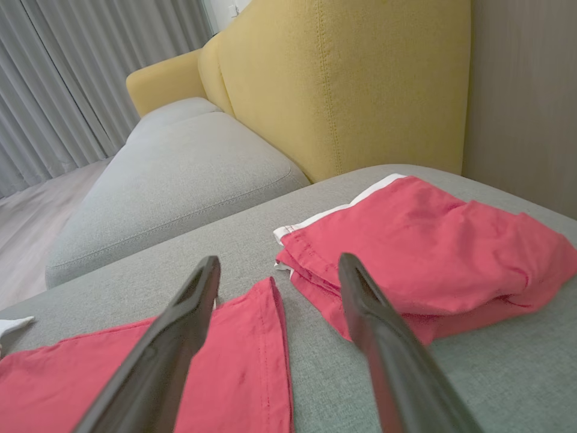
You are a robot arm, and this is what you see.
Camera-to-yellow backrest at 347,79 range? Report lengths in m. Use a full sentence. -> The yellow backrest at 347,79 has a depth from the camera of 0.49 meters.
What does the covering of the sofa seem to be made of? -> Woven fabric
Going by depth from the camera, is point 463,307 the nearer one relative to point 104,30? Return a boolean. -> True
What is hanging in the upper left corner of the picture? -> A grey curtain
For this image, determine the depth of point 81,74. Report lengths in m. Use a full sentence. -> From where the picture was taken, point 81,74 is about 2.90 meters away.
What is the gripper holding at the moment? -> The gripper is open and not holding anything.
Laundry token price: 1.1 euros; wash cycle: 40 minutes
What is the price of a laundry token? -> 1.1 euros
